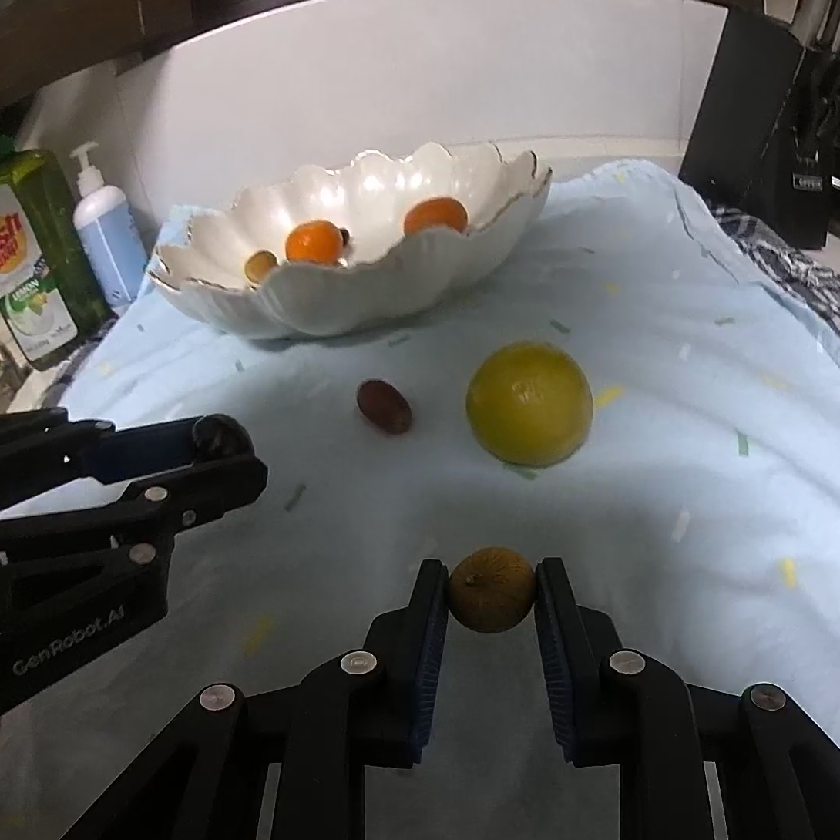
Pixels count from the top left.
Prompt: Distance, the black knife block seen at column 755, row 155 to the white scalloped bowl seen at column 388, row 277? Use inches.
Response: ~13.9 inches

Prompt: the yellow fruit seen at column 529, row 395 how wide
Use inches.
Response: ~1.9 inches

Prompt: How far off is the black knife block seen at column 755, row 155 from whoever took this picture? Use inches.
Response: ~12.6 inches

